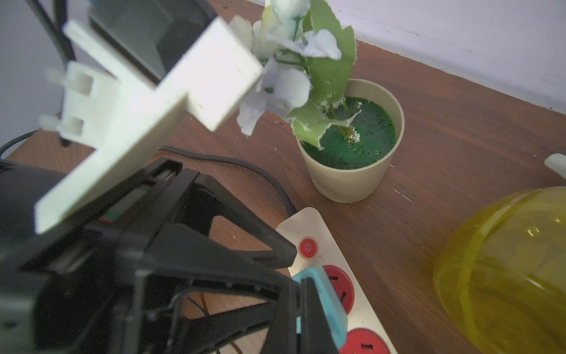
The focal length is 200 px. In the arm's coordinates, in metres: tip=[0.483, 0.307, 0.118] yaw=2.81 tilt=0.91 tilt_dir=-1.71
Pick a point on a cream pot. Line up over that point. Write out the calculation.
Cream pot: pixel (352, 180)
Going straight down, the gripper lands at: (315, 282)
Error right in the picture ≈ 0.038 m
Error up in the picture ≈ 0.070 m
Picture right, in the arm's axes = (cos(yaw), sin(yaw)) = (cos(2.81), sin(2.81)) = (-0.946, 0.326)
Picture up, in the arm's axes = (-sin(yaw), cos(yaw)) = (-0.326, -0.946)
Move = error right * picture right + error up * picture up = 0.038 * (-0.946, 0.326) + 0.070 * (-0.326, -0.946) = (-0.059, -0.054) m
Target = tip + move = (0.483, 0.307) + (-0.059, -0.054) = (0.424, 0.253) m
Distance to move = sqrt((-0.059)^2 + (-0.054)^2) = 0.080 m
Already lined up (within 0.02 m)? 0.080 >= 0.02, so no
